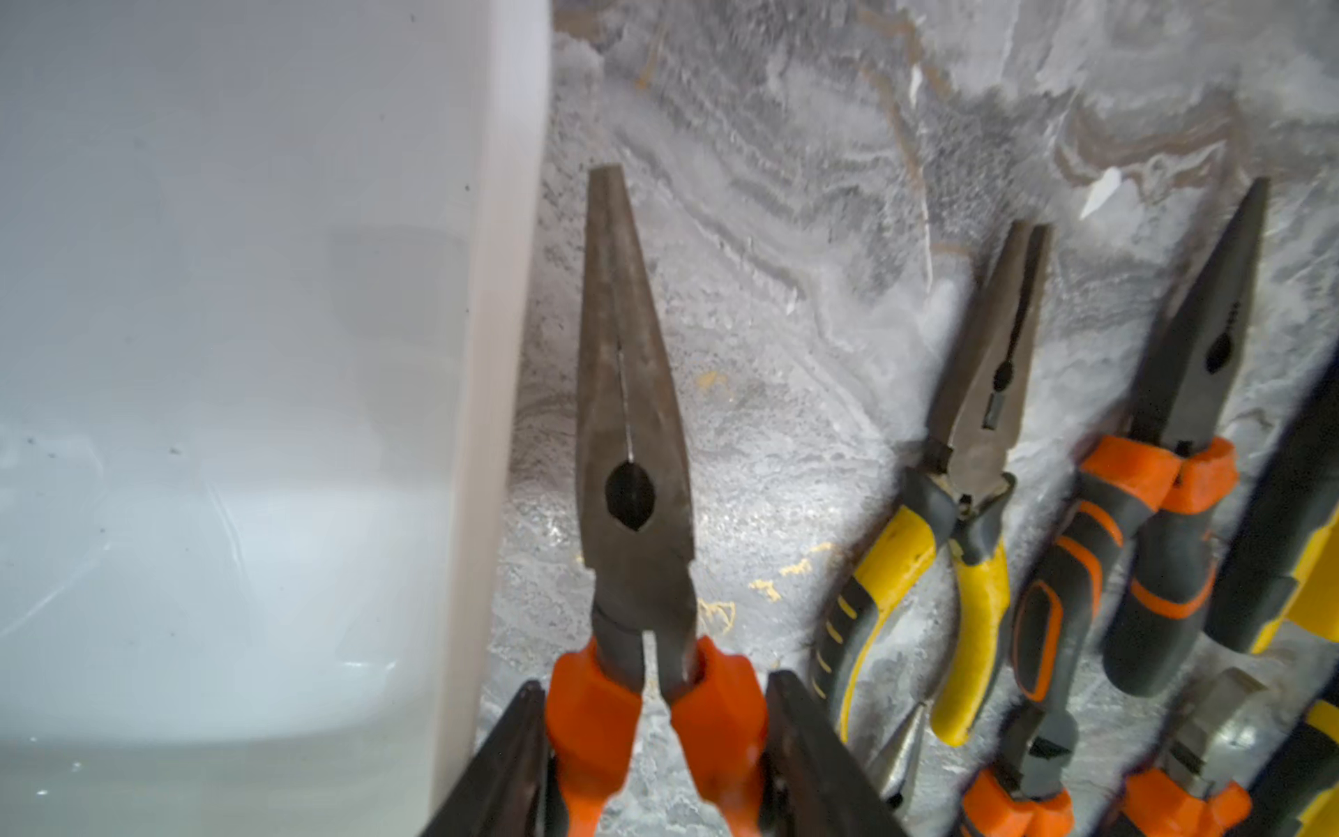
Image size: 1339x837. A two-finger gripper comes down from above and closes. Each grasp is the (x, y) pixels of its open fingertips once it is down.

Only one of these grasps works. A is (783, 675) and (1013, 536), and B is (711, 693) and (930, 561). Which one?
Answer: A

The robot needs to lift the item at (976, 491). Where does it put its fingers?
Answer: [[778, 649], [1005, 529]]

